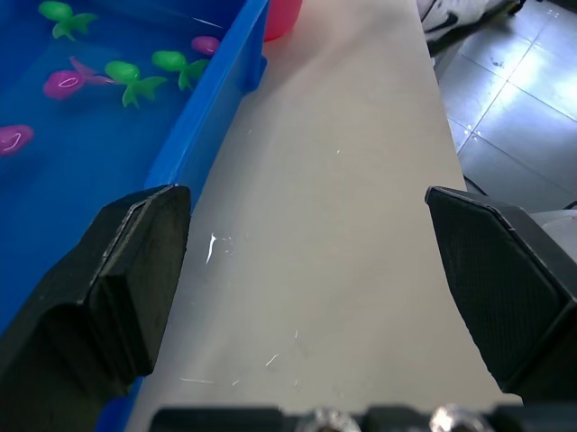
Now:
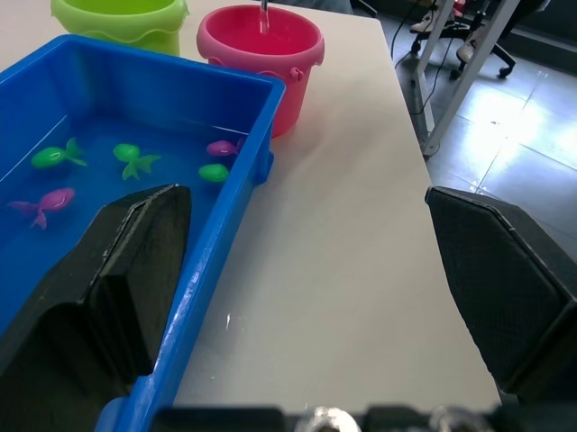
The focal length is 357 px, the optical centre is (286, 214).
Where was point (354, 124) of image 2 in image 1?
[359, 35]
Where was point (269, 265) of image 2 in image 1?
[258, 180]
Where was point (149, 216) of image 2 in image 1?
on the gripper
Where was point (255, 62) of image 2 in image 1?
out of view
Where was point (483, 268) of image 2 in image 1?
on the gripper
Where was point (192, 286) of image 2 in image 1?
hidden
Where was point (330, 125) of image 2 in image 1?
[331, 34]
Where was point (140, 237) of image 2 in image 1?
on the gripper
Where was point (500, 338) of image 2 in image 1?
on the gripper
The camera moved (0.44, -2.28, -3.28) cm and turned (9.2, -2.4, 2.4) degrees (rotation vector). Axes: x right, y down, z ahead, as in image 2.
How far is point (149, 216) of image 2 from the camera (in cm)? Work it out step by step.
Same point in image 1: it moves with the camera, so can't triangulate
Depth by eye ≈ 6.9 cm
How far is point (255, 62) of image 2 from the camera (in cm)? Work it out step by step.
Same point in image 1: out of view, so can't triangulate
Depth by eye ≈ 30.9 cm
